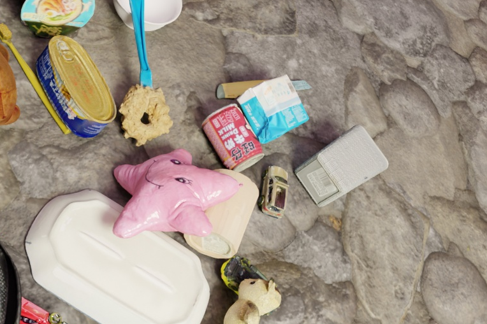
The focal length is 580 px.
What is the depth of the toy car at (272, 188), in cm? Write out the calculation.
Endpoints: (278, 166), (270, 216)
Physical size ≈ 8.1 cm
Size in the image = √((278 - 270)² + (216 - 166)²) = 51 px
Depth = focal length × physical size / size in the image = 580 × 8.1 / 51 = 92.1 cm
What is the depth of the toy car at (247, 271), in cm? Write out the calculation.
Endpoints: (220, 268), (268, 280)
Physical size ≈ 7.2 cm
Size in the image = √((268 - 220)² + (280 - 268)²) = 49 px
Depth = focal length × physical size / size in the image = 580 × 7.2 / 49 = 85.2 cm
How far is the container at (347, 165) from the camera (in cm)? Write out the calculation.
Endpoints: (307, 192), (377, 145)
Physical size ≈ 14.1 cm
Size in the image = √((377 - 307)² + (192 - 145)²) = 84 px
Depth = focal length × physical size / size in the image = 580 × 14.1 / 84 = 97.4 cm
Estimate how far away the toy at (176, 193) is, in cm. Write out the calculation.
Endpoints: (120, 185), (241, 185)
Physical size ≈ 16.6 cm
Size in the image = 241 - 120 = 121 px
Depth = focal length × physical size / size in the image = 580 × 16.6 / 121 = 79.6 cm
